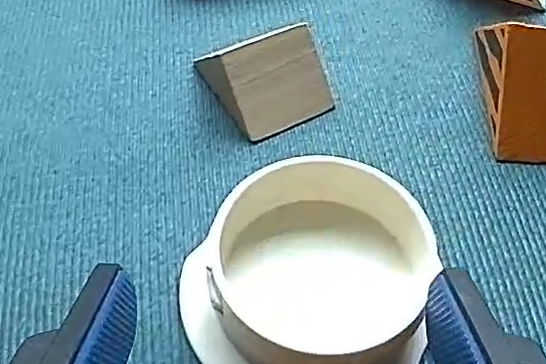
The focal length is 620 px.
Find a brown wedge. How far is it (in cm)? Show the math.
Pixel: (272, 81)
Endpoints: (219, 103), (323, 66)
Apparent span = √((323 − 219)² + (103 − 66)²) = 110 px
Physical span ≈ 3.3 cm
Distance from the camera = focal length × physical span / apparent span = 620 × 3.3 / 110 = 18.6 cm
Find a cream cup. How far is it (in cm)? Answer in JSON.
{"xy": [321, 285], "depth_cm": 13.7}
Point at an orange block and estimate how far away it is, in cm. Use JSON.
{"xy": [538, 93], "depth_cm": 17.4}
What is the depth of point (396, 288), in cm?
13.4
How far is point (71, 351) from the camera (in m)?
0.088
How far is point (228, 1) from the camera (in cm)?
22.3
